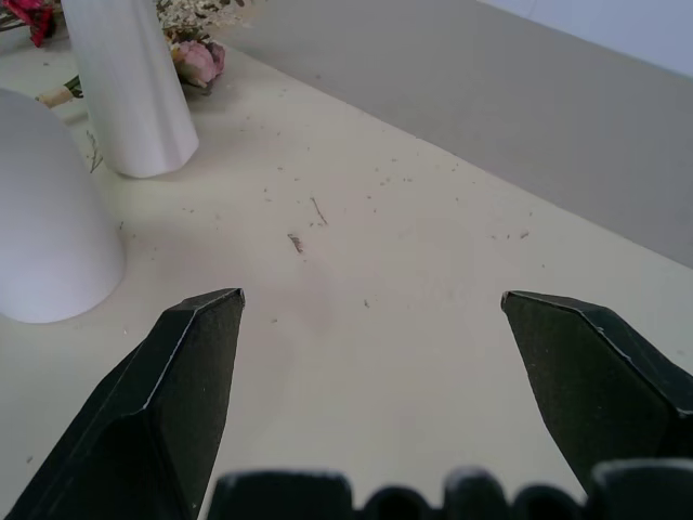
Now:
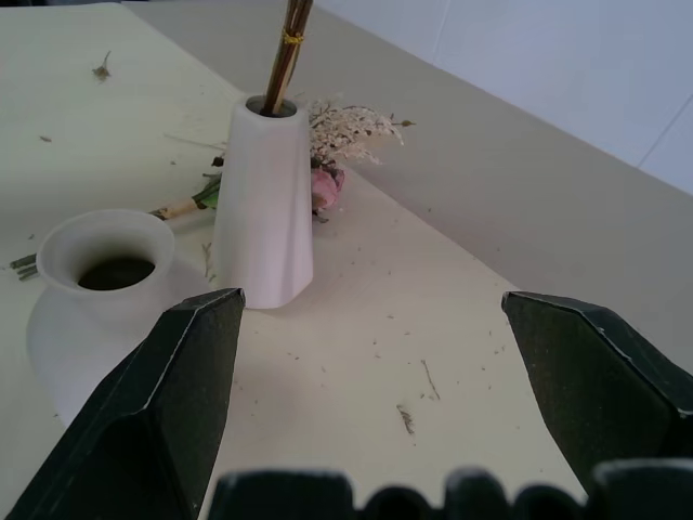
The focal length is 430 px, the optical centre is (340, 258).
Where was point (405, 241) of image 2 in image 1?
[294, 106]
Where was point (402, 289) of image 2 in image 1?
[292, 146]
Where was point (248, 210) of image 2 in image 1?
[103, 67]
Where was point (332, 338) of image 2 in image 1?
[225, 192]
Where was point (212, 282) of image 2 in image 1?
[102, 162]
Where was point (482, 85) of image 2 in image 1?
out of view
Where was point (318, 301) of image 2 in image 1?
[210, 165]
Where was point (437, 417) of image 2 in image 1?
[327, 239]
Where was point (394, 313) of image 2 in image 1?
[285, 165]
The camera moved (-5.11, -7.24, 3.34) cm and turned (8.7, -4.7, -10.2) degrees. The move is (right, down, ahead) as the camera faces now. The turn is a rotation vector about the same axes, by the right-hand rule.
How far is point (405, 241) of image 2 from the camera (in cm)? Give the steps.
Match in image 1: (294, 106)
Lens distortion: small
With the camera's turn undone = (294, 106) rotated by (-8.7, 4.7, 10.2) degrees = (351, 174)
Parallax in y = 174 − 241 = -67 px
Pixels from centre = 174 − 258 = -84 px
Depth = (focal length × move down − pixels from centre × move ahead) ÷ parallax = (430 × (-7.24) − (-84) × 3.34) ÷ (-67) = (-3113.2 − (-280.56)) ÷ (-67) = -2832.64 ÷ (-67) = 42.3 cm
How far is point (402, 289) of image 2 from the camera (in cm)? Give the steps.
Match in image 1: (292, 146)
Lens distortion: small
With the camera's turn undone = (292, 146) rotated by (-8.7, 4.7, 10.2) degrees = (342, 210)
Parallax in y = 210 − 289 = -79 px
Pixels from centre = 210 − 258 = -48 px
Depth = (focal length × move down − pixels from centre × move ahead) ÷ parallax = (430 × (-7.24) − (-48) × 3.34) ÷ (-79) = (-3113.2 − (-160.32)) ÷ (-79) = -2952.88 ÷ (-79) = 37.4 cm
